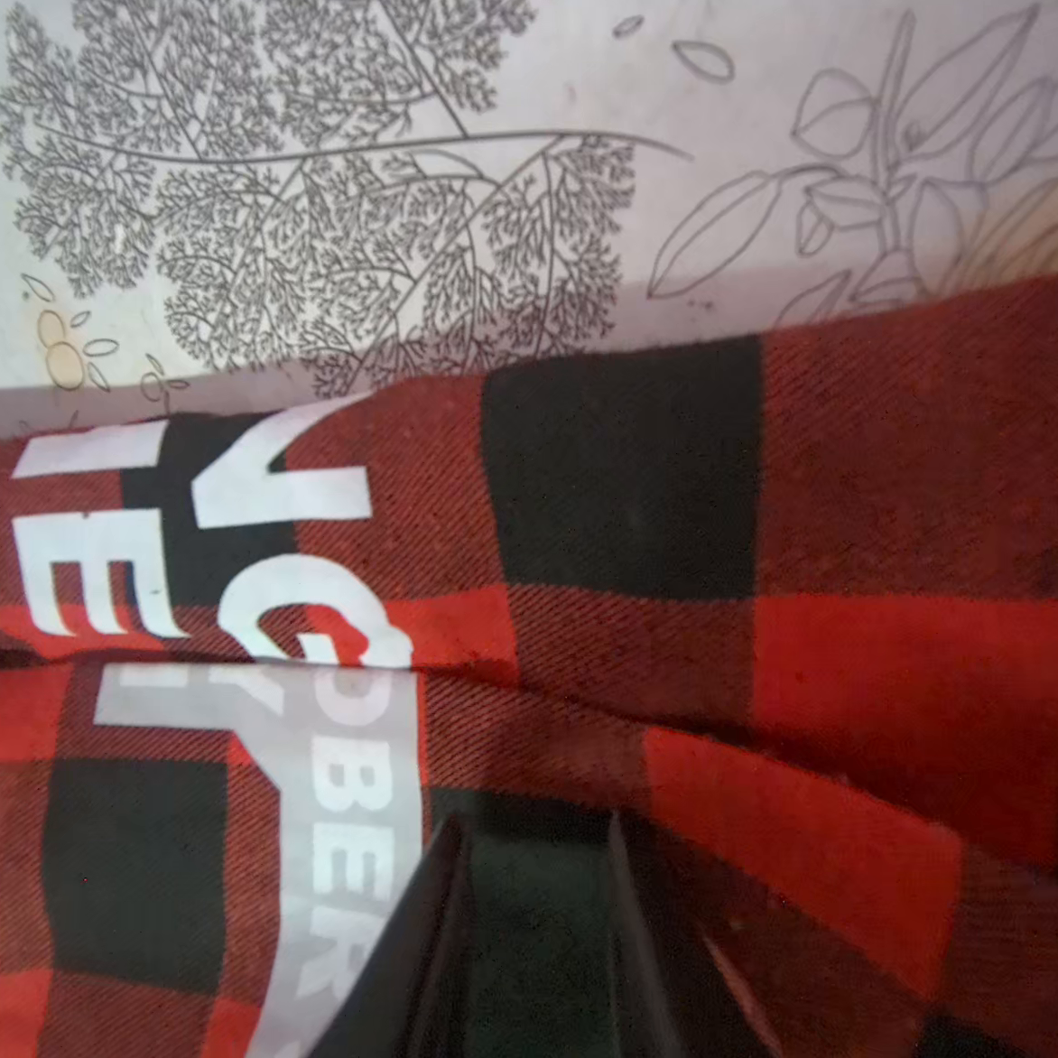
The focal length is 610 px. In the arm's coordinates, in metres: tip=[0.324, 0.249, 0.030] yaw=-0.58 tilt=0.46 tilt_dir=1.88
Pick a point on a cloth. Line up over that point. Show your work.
Cloth: pixel (943, 598)
Spot straight below the gripper: (534, 851)
Error right in the picture ≈ 0.050 m
Error up in the picture ≈ 0.045 m
Picture right, in the arm's axes = (cos(yaw), sin(yaw)) = (cos(-0.58), sin(-0.58)) = (0.836, -0.548)
Picture up, in the arm's axes = (-sin(yaw), cos(yaw)) = (0.548, 0.836)
Move = error right · picture right + error up · picture up = 0.050 · (0.836, -0.548) + 0.045 · (0.548, 0.836) = (0.066, 0.010) m
Goal = tip + move = (0.324, 0.249) + (0.066, 0.010) = (0.390, 0.259) m
Distance to move = √(0.066² + 0.010²) = 0.067 m
Lined up already (within 0.02 m)? 0.067 ≥ 0.02, so no
